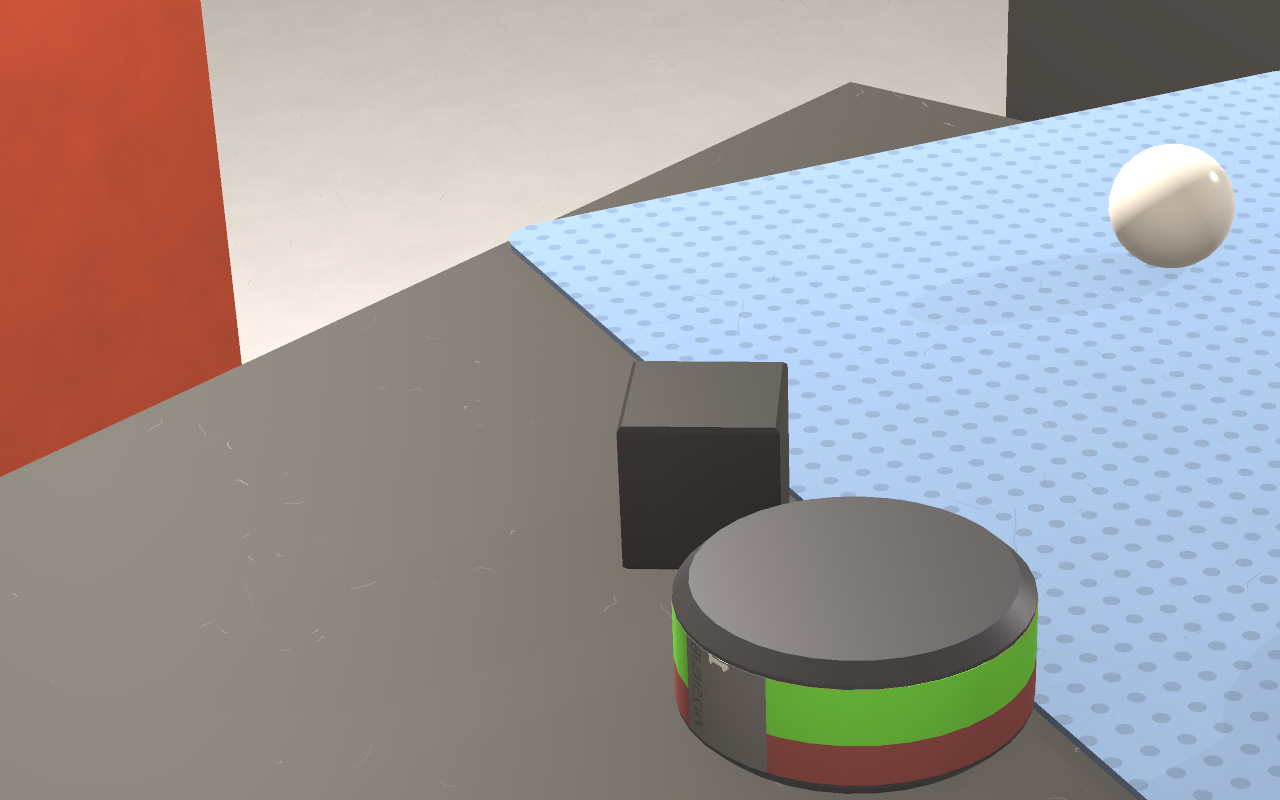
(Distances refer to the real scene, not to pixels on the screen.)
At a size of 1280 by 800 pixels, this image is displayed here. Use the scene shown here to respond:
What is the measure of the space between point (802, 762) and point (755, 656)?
0.026m

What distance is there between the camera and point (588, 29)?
3.664 meters

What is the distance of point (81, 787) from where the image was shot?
618 millimetres

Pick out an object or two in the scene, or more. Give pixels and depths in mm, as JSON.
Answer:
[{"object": "ball", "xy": [1171, 206], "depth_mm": 836}, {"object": "cube", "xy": [698, 453], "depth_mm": 682}]

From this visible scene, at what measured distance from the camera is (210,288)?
1985 millimetres

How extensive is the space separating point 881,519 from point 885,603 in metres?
0.040

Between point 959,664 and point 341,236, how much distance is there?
2475 mm

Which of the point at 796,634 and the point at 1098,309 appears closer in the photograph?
the point at 796,634

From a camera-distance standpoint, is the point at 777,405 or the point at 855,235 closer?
the point at 777,405

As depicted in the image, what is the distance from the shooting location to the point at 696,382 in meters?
0.704

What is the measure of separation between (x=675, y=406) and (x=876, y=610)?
109mm

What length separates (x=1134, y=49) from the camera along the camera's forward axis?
3094 mm

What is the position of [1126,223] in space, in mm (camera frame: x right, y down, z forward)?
(155, -56, 846)

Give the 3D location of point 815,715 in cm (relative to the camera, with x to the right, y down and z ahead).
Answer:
(3.9, 7.0, 58.7)

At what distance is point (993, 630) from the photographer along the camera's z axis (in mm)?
595

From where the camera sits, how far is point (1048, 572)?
0.686 m

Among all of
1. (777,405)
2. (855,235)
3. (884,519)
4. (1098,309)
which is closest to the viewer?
(884,519)

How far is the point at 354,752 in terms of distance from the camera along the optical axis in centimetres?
62.7
